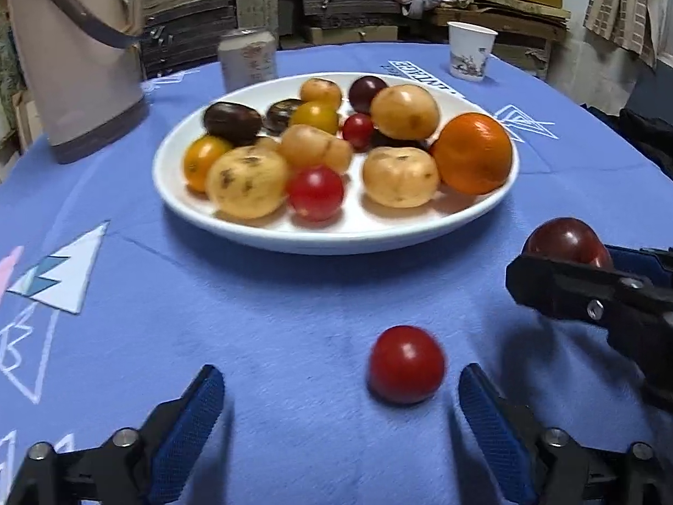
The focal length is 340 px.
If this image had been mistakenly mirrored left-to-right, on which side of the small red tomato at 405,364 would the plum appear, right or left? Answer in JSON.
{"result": "left"}
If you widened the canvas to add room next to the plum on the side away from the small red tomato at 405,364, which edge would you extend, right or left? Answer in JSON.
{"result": "right"}
